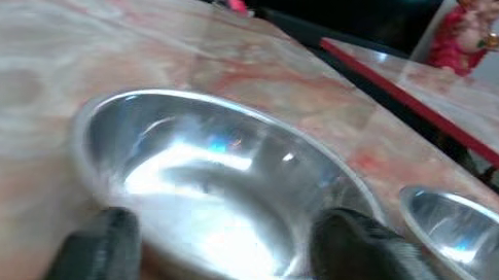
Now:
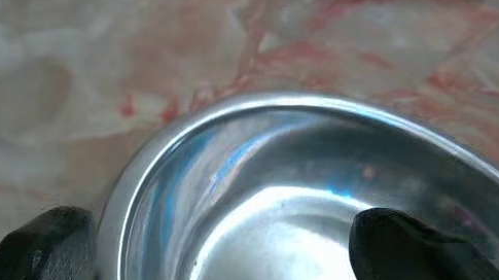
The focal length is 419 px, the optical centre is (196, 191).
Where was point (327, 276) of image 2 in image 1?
[212, 197]
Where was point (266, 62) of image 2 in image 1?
hidden
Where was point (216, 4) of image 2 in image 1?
[149, 63]
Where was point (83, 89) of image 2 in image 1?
[52, 91]
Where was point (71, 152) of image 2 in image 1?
[42, 120]
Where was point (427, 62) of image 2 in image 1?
[296, 115]
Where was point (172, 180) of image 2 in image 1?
[115, 116]
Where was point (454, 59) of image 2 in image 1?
[315, 116]
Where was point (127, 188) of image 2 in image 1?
[90, 105]
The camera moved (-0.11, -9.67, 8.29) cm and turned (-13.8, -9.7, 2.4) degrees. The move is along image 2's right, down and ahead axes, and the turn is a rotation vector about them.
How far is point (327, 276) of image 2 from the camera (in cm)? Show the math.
In image 1: (212, 197)
Lens distortion: small
Corrected for the turn = (212, 197) rotated by (13.8, 9.7, -2.4) degrees = (284, 91)
Parallax in y = 91 − 276 = -185 px
Pixels from centre = 91 − 191 = -100 px
Depth = (focal length × move down − pixels from centre × move ahead) / parallax = (419 × (-9.67) − (-100) × 8.29) / (-185) = (-4051.73 − (-829)) / (-185) = -3222.73 / (-185) = 17.4 cm
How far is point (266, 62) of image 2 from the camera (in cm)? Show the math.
In image 1: hidden, so can't triangulate
Depth ≈ 28.6 cm
